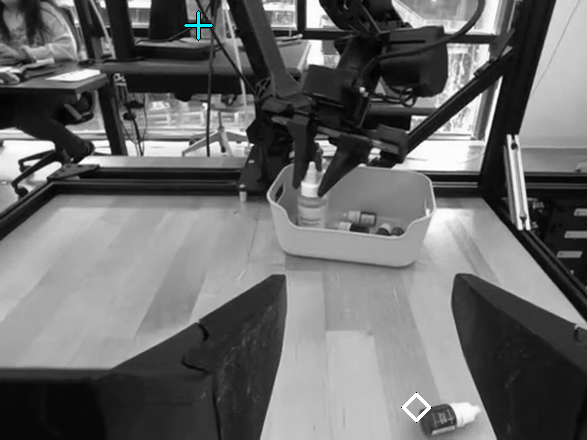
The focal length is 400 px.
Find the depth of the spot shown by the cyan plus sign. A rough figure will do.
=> Approximately 122 centimeters.
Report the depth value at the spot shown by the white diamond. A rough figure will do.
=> Approximately 32 centimeters.
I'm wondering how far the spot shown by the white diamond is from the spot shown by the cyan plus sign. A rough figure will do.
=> Approximately 123 centimeters.
